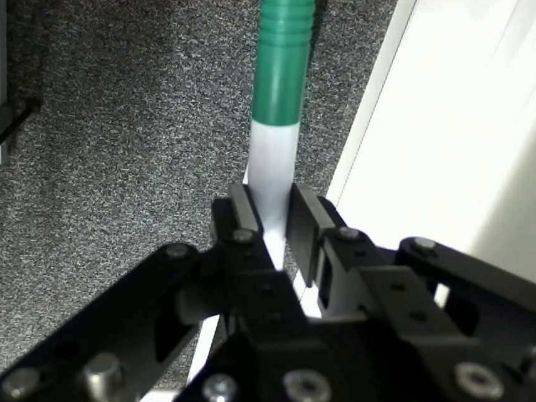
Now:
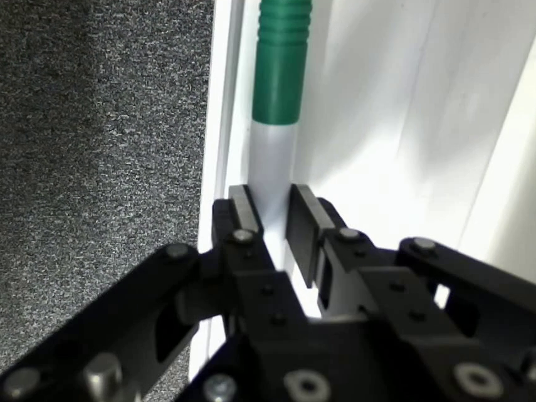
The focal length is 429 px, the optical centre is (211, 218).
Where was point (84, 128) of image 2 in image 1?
[156, 46]
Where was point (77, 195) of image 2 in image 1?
[136, 109]
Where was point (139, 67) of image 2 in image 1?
out of view
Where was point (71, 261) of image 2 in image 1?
[117, 172]
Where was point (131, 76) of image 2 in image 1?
[208, 5]
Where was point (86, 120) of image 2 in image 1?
[160, 38]
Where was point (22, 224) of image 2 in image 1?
[81, 127]
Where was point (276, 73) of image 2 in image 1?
moved
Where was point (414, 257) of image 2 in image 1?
on the gripper
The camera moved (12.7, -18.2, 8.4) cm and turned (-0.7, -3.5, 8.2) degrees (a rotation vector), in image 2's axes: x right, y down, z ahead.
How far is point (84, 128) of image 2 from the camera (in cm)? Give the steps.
Same point in image 1: (156, 46)
Lens distortion: small
With the camera's turn undone = (156, 46) rotated by (0.7, 3.5, -8.2) degrees = (158, 49)
Parallax in y = 49 - 128 = -79 px
Pixels from centre = 49 - 218 = -169 px
Depth = (focal length * move down - pixels from centre * move ahead) / parallax = (429 * (-18.2) - (-169) * 8.4) / (-79) = (-7807.8 - (-1419.6)) / (-79) = -6388.2 / (-79) = 80.9 cm
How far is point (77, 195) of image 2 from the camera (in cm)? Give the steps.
Same point in image 1: (136, 109)
Lens distortion: small
With the camera's turn undone = (136, 109) rotated by (0.7, 3.5, -8.2) degrees = (147, 114)
Parallax in y = 114 - 195 = -81 px
Pixels from centre = 114 - 218 = -104 px
Depth = (focal length * move down - pixels from centre * move ahead) / parallax = (429 * (-18.2) - (-104) * 8.4) / (-81) = (-7807.8 - (-873.6)) / (-81) = -6934.2 / (-81) = 85.6 cm
